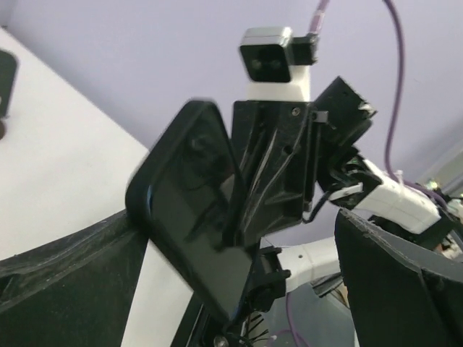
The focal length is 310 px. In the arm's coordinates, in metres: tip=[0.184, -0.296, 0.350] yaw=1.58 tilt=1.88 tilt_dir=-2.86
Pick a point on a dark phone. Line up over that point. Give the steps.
Dark phone: at (187, 191)
Where the gripper would land: (196, 255)
Error right in the image ≈ -0.025 m
Error up in the image ≈ 0.007 m
Image right, in the arm's axes = (cos(yaw), sin(yaw)) = (cos(1.58), sin(1.58)) = (-0.009, 1.000)
Image up, in the arm's axes = (-sin(yaw), cos(yaw)) = (-1.000, -0.009)
Move = error right * image right + error up * image up = -0.025 * (-0.009, 1.000) + 0.007 * (-1.000, -0.009) = (-0.007, -0.025) m
New position = tip + move = (0.184, -0.296) + (-0.007, -0.025) = (0.177, -0.321) m
Distance to move = sqrt((-0.007)^2 + (-0.025)^2) = 0.026 m
Lined up before moving (within 0.02 m)? 0.026 >= 0.02, so no
